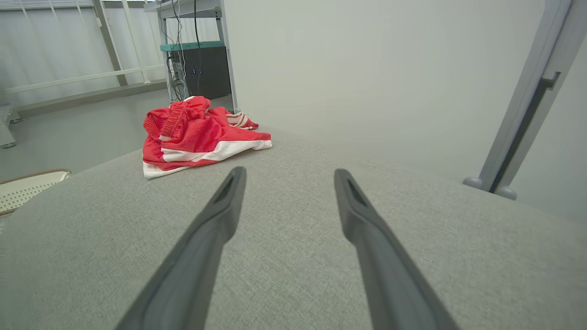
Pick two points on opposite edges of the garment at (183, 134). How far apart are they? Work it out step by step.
True size ≈ 22.1 cm
Endpoints: (144, 144), (249, 118)
Size in pixels = √((249 − 144)² + (144 − 118)²) = 108 px
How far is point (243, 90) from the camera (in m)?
1.036
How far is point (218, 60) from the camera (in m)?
1.946
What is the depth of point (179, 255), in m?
0.063
